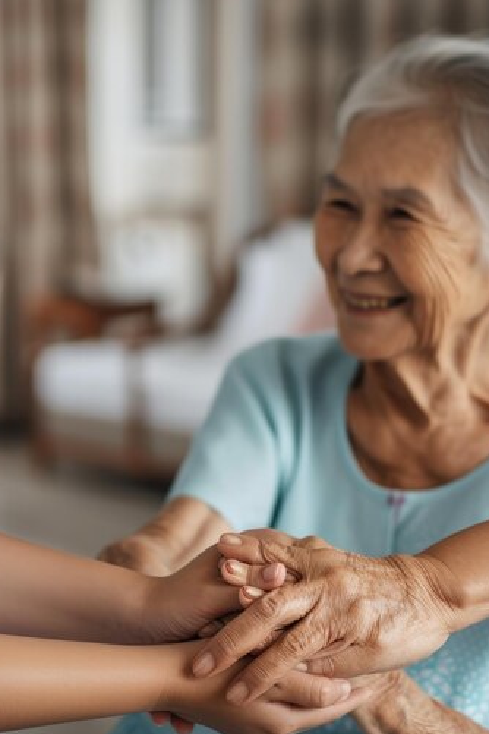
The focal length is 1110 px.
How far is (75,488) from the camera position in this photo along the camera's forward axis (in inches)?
183

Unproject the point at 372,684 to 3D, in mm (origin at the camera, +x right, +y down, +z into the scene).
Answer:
(131, 324, 1129)

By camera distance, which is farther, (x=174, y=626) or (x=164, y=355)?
(x=164, y=355)

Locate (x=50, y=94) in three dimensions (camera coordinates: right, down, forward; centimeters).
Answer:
(-95, -134, 545)

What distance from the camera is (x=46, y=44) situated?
5.40 metres

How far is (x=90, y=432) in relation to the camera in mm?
4590

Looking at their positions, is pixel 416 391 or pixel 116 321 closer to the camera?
pixel 416 391

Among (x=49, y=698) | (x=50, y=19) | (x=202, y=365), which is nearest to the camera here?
(x=49, y=698)

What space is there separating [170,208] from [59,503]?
1.72 m

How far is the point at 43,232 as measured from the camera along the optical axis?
5513mm

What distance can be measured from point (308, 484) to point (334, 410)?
0.11 meters

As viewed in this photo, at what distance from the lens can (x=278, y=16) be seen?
4762 mm

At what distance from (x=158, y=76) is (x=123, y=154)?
1.44 ft

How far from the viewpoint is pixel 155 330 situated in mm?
4609

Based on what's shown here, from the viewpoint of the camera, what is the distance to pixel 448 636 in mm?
1161

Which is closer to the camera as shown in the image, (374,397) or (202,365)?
(374,397)

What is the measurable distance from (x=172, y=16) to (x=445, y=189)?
14.0 ft

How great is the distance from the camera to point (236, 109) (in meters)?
5.19

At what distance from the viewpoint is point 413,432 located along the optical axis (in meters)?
1.41

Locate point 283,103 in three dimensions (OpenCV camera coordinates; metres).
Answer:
(0.17, -1.14, 4.83)

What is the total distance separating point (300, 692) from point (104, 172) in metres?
4.82

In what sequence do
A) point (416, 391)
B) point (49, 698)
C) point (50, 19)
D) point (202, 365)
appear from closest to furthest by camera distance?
point (49, 698), point (416, 391), point (202, 365), point (50, 19)

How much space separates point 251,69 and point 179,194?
0.70m
